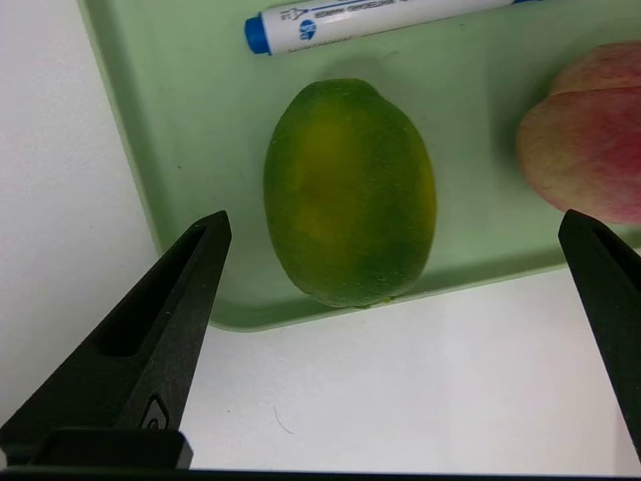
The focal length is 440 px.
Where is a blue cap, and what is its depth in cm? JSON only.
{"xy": [256, 34], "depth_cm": 16.4}
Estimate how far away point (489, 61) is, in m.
0.195
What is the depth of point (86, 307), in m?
0.197
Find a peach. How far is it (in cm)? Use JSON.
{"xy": [635, 134], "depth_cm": 14.6}
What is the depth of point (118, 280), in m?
0.196
